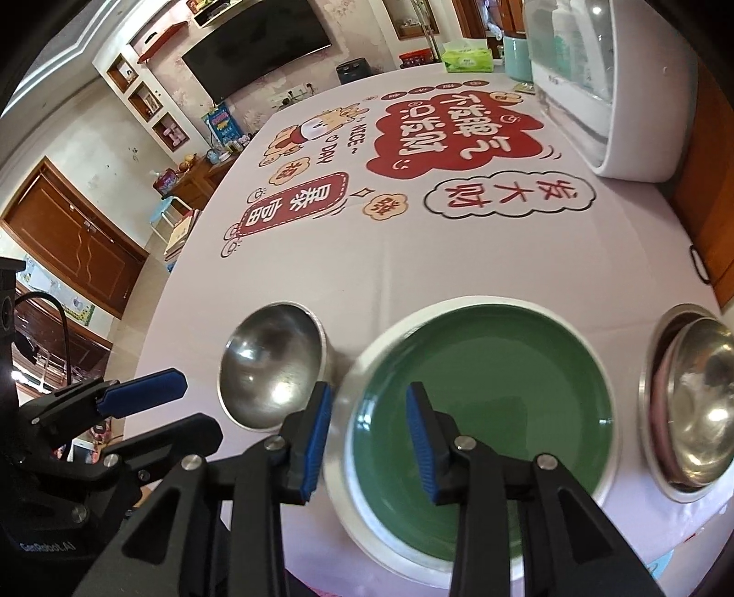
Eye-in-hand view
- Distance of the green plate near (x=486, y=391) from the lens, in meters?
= 0.167
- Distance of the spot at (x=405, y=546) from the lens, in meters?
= 0.141
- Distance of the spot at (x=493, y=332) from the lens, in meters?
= 0.174
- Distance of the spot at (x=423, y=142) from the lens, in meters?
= 0.375
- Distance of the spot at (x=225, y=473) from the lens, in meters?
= 0.067
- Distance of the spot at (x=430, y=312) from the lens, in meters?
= 0.223
